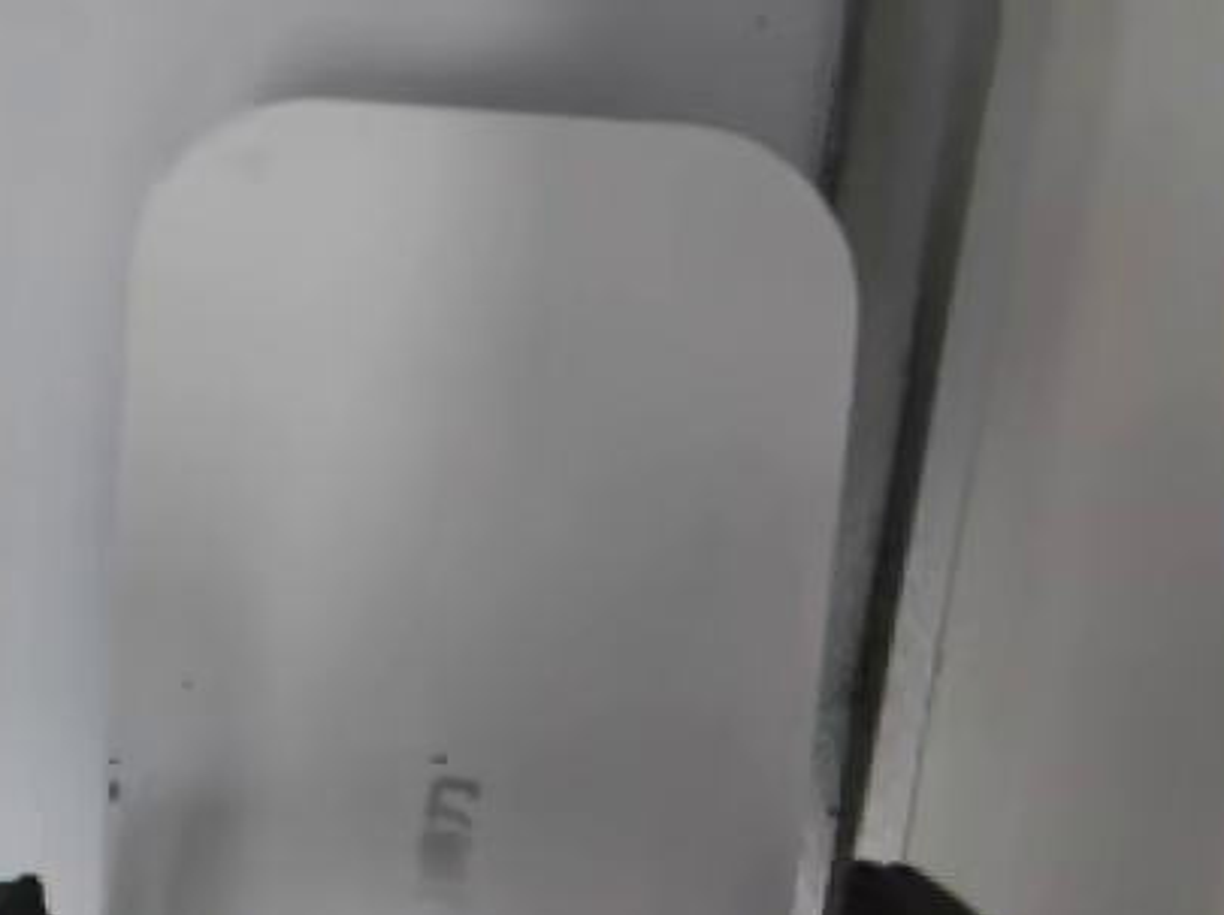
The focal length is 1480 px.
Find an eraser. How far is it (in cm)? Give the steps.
Pixel: (479, 750)
Endpoints: (109, 763), (804, 799)
Size in the image = √((804 − 109)² + (799 − 763)²) = 696 px
Actual size ≈ 6.3 cm
Distance from the camera = focal length × actual size / size in the image = 1480 × 6.3 / 696 = 13.4 cm
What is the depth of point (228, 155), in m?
0.13
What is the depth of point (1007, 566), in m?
0.16
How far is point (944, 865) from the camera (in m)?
0.17
